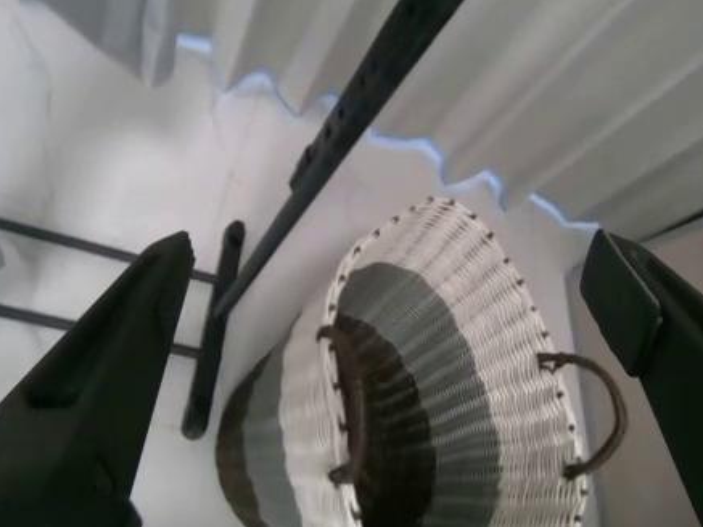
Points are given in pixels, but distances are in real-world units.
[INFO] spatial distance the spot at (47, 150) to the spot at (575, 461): 38.9 in.
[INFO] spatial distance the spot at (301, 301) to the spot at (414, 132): 22.0 in.
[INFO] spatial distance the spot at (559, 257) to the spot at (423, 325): 30.7 in.
